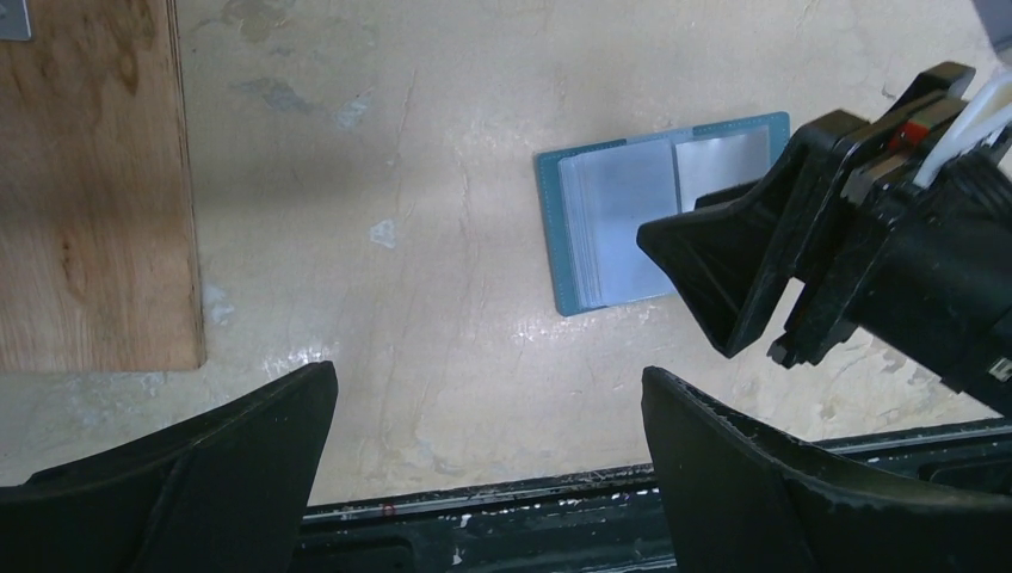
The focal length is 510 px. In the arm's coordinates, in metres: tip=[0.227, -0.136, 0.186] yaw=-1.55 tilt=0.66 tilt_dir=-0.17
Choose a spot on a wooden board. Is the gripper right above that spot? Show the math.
Wooden board: pixel (99, 293)
Going straight down, the gripper lands at: (455, 274)
Gap right in the image: about -0.194 m
Gap up in the image: about -0.005 m
Image right, in the arm's axes = (cos(yaw), sin(yaw)) = (cos(-1.55), sin(-1.55)) = (0.021, -1.000)
Image up, in the arm's axes = (-sin(yaw), cos(yaw)) = (1.000, 0.021)
Move = gap right * image right + gap up * image up = -0.194 * (0.021, -1.000) + (-0.005) * (1.000, 0.021) = (-0.009, 0.194) m
Goal = tip + move = (0.227, -0.136) + (-0.009, 0.194) = (0.218, 0.058) m
Distance to move = sqrt((-0.009)^2 + 0.194^2) = 0.194 m
Lined up (within 0.02 m)? 0.194 >= 0.02, so no
